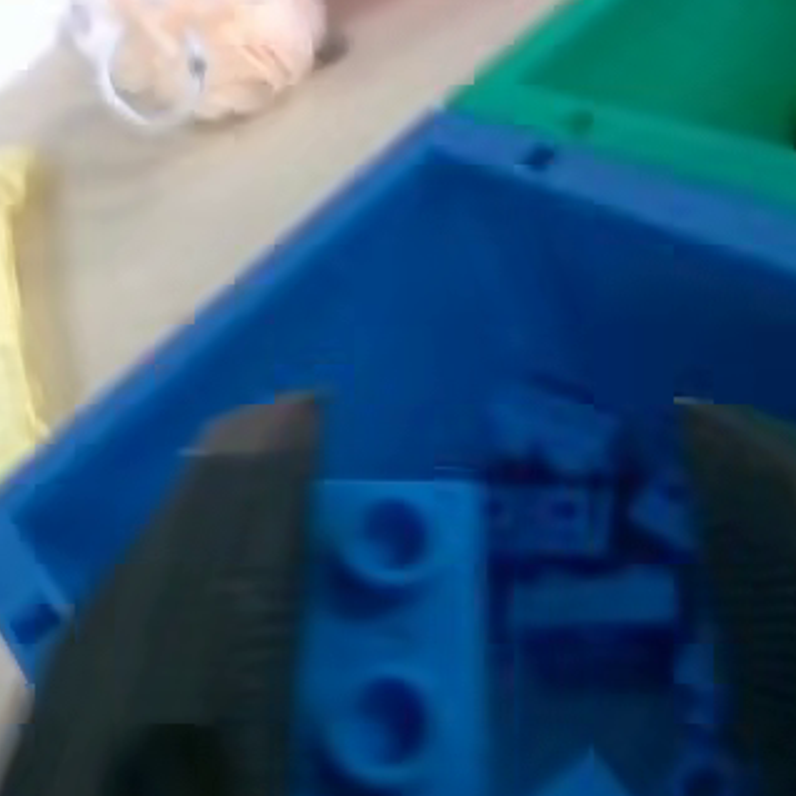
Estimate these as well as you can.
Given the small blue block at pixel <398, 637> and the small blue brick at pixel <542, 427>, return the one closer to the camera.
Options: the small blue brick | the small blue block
the small blue block
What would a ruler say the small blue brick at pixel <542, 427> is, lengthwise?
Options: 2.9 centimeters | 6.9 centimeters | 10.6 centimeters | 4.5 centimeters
2.9 centimeters
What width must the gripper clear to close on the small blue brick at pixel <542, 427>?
1.7 centimeters
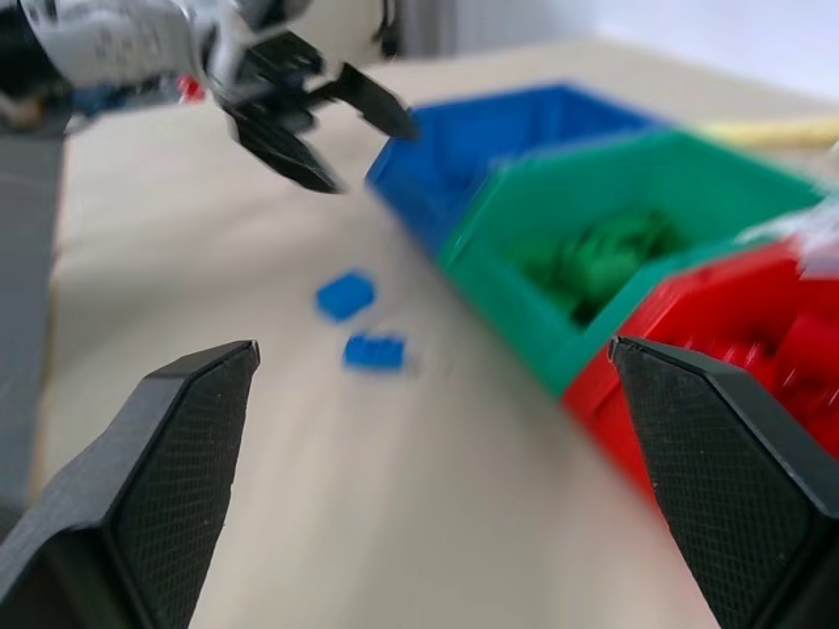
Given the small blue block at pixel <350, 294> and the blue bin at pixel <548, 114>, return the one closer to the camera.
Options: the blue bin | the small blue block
the small blue block
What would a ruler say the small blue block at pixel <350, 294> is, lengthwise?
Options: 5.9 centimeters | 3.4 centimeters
3.4 centimeters
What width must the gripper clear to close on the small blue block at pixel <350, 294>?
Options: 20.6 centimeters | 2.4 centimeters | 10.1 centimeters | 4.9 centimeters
2.4 centimeters
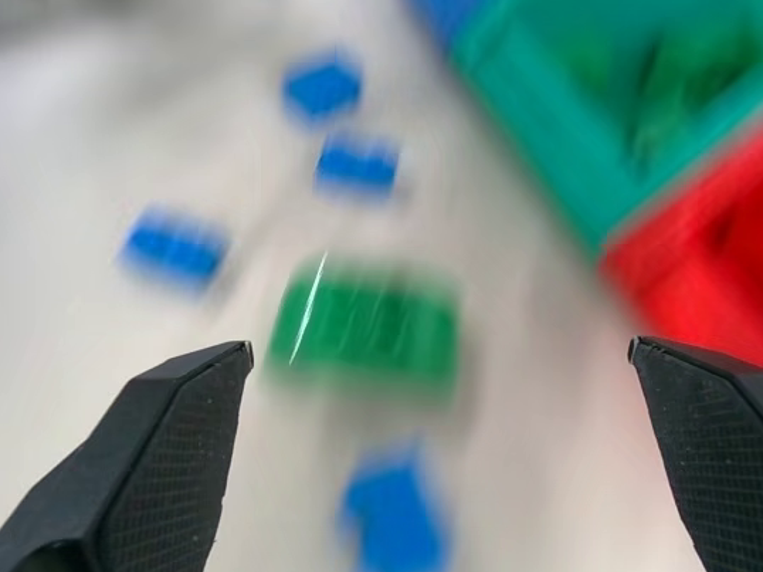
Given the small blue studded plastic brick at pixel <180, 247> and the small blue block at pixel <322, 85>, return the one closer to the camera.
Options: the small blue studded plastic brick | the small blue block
the small blue studded plastic brick
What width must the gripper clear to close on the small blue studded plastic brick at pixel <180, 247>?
3.4 centimeters
